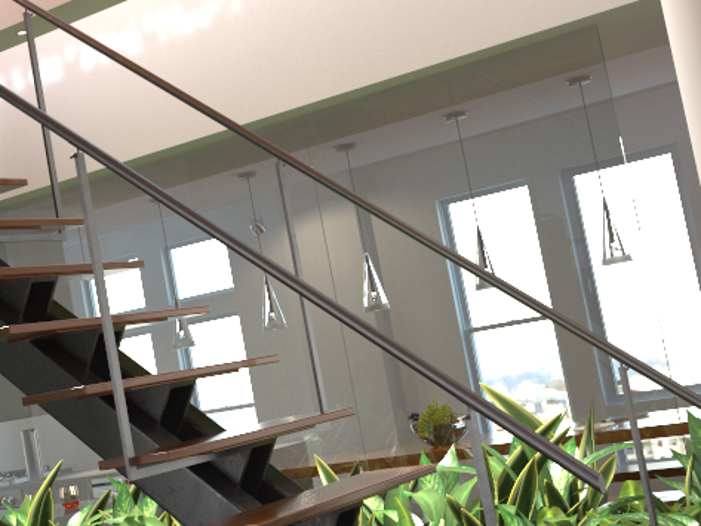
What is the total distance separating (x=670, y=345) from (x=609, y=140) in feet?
16.3

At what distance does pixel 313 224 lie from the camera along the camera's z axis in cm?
513

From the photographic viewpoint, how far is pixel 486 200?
476 cm

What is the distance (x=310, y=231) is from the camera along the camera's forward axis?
202 inches

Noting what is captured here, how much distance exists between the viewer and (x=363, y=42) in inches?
190

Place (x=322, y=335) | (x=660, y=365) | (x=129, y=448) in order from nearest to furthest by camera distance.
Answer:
(x=129, y=448) < (x=660, y=365) < (x=322, y=335)

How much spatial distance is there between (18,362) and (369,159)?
2.06 metres

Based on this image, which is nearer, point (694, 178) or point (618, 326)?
point (618, 326)

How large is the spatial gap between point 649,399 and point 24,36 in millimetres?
2591

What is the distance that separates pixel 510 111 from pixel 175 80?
1.39 m

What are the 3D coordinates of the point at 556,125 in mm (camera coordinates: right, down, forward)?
(703, -476, 4626)

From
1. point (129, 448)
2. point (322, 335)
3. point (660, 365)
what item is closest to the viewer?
point (129, 448)

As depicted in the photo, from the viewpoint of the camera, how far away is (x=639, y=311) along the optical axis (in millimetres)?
4507

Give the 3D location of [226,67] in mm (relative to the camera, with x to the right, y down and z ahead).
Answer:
(-489, -769, 5135)

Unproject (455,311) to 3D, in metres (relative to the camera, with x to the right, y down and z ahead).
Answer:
(0.38, 0.18, 4.84)

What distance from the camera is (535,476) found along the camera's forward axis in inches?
139

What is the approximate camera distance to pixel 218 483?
9.84 ft

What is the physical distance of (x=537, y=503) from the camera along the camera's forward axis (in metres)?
4.12

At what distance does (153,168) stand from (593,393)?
207 cm

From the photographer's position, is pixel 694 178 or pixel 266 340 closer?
pixel 266 340

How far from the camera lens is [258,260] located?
255 cm

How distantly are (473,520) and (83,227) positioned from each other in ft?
8.52
